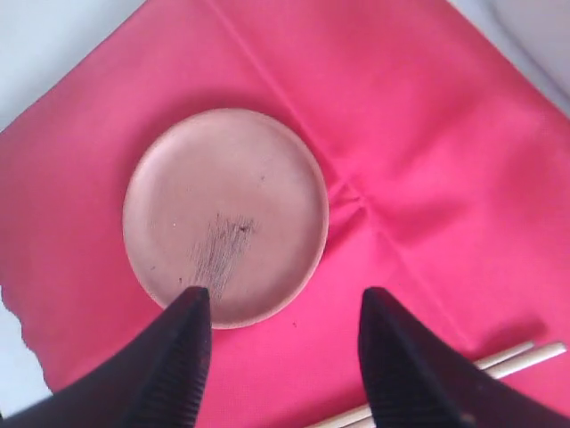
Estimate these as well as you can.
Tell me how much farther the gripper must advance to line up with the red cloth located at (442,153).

6.5 inches

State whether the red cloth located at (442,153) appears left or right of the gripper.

Right

